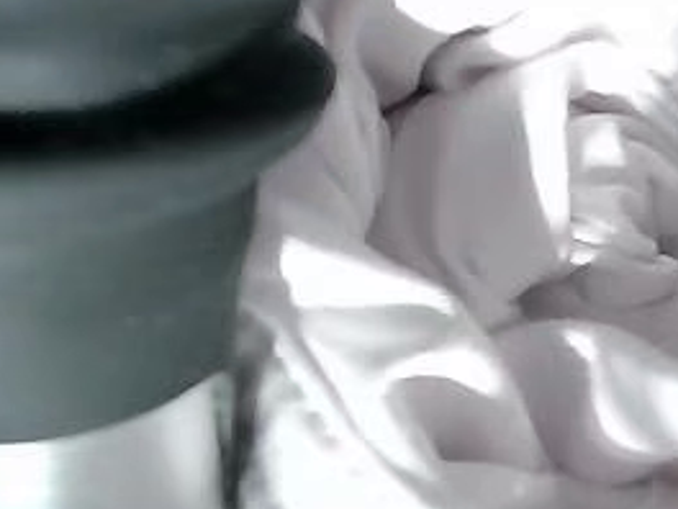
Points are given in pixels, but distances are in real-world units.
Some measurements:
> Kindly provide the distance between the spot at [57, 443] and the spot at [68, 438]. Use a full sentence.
Between the spot at [57, 443] and the spot at [68, 438], the distance is 0.1 cm.
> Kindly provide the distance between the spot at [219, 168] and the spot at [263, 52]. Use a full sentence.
Between the spot at [219, 168] and the spot at [263, 52], the distance is 0.9 cm.
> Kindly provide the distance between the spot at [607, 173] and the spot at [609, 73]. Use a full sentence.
Between the spot at [607, 173] and the spot at [609, 73], the distance is 1.2 cm.
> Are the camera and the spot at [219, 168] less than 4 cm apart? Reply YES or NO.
NO
